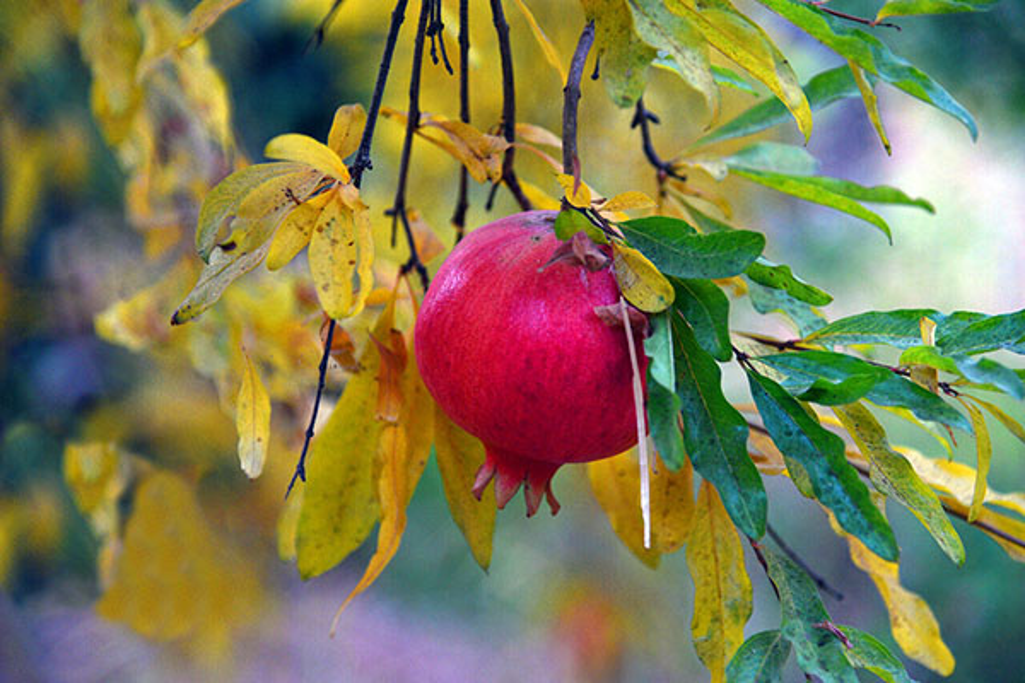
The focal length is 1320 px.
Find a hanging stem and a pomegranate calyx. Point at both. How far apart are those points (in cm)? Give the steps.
Hanging stem: pixel (573, 101), depth ~ 40.4 cm
Pomegranate calyx: pixel (515, 478), depth ~ 42.6 cm
Gap across the image ~ 11.9 cm
Depth gap = 42.6 - 40.4 = 2.2 cm
Distance = sqrt(gap across the image**2 + depth gap**2) = sqrt(11.9**2 + 2.2**2) = 12.1 cm
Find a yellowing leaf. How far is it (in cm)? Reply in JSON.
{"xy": [340, 477], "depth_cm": 47.4}
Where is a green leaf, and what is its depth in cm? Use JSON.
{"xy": [716, 432], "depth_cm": 37.7}
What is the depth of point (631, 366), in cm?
38.7
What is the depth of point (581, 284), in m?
0.39
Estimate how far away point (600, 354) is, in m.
0.38
